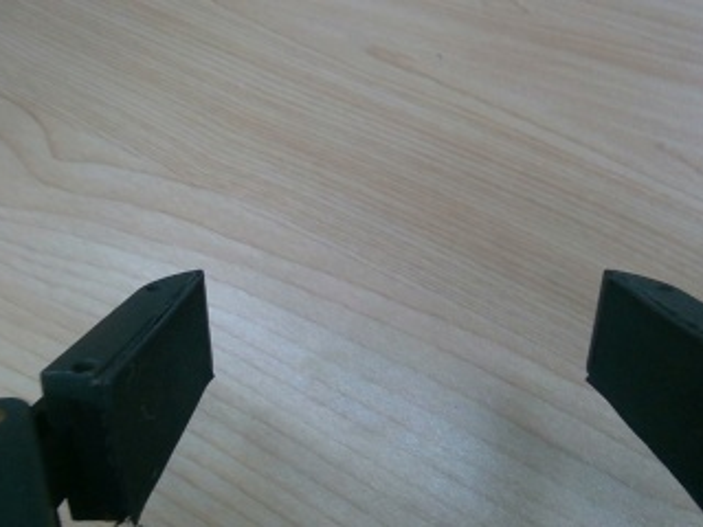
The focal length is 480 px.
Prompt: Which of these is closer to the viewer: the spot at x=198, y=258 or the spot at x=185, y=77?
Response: the spot at x=198, y=258

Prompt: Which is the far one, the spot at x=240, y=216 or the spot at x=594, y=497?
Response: the spot at x=240, y=216

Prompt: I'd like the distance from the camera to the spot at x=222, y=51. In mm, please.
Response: around 201 mm

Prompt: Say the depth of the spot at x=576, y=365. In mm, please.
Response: around 129 mm

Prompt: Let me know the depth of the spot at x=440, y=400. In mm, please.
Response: around 126 mm

